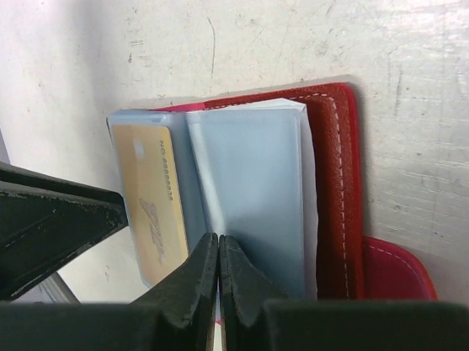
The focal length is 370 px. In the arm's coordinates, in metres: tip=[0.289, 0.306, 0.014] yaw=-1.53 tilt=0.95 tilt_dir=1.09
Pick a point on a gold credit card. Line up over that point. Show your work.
Gold credit card: pixel (142, 140)
Where the gripper would land: (230, 236)
Gap right in the picture: about -0.044 m
Gap up in the picture: about 0.034 m
Picture right, in the arm's axes = (cos(yaw), sin(yaw)) = (cos(-1.53), sin(-1.53)) = (0.041, -0.999)
Picture up, in the arm's axes = (-sin(yaw), cos(yaw)) = (0.999, 0.041)
Move = gap right * picture right + gap up * picture up = -0.044 * (0.041, -0.999) + 0.034 * (0.999, 0.041) = (0.032, 0.045) m
Target = tip + move = (0.289, 0.306) + (0.032, 0.045) = (0.321, 0.351) m
Distance to move = sqrt(0.032^2 + 0.045^2) = 0.055 m
Lined up before the move (within 0.02 m)? 0.055 >= 0.02, so no
